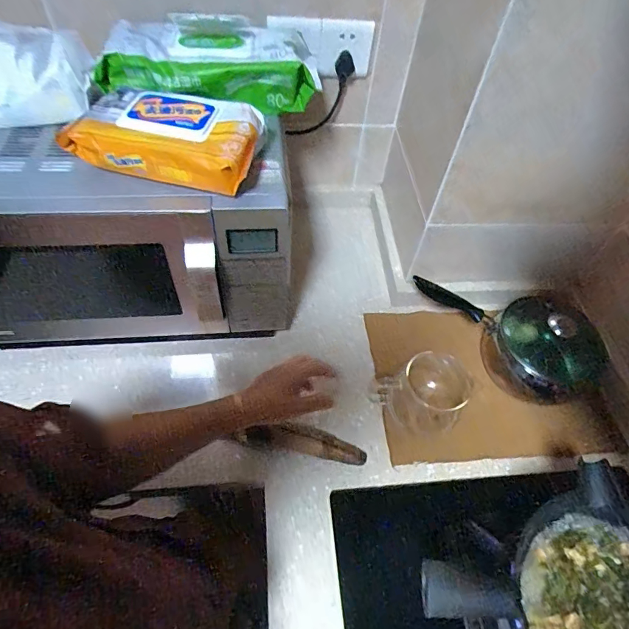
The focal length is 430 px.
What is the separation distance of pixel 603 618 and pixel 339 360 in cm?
44.8

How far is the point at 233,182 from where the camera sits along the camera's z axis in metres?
0.483

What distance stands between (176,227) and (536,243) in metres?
0.587

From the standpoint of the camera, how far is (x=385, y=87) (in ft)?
2.498

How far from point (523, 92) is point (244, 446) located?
58.1 centimetres

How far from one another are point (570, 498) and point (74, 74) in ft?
2.550

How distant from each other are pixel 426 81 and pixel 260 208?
471 millimetres

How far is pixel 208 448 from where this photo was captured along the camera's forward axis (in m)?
0.594

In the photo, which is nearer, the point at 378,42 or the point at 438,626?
the point at 438,626

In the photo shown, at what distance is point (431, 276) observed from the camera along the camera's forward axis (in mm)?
774

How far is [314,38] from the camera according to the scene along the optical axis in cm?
65.0

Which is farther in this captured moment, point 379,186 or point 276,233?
point 379,186

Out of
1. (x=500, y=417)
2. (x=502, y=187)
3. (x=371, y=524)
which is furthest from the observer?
(x=500, y=417)

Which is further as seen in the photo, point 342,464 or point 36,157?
point 342,464

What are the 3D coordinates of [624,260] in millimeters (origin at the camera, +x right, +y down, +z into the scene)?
(514, -89, 708)

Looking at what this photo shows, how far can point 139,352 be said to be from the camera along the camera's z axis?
70.4 cm

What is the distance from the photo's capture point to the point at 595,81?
1.679ft

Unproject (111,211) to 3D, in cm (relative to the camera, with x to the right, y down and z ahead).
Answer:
(-23.1, -11.7, 48.4)

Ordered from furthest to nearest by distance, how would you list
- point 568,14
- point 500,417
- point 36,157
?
point 500,417 > point 36,157 > point 568,14

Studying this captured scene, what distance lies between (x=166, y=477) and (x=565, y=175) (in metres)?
0.718

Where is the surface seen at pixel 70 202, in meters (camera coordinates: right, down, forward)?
(-0.275, -0.126, 0.481)

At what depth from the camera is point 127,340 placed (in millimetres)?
701

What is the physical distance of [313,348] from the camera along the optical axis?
733 mm
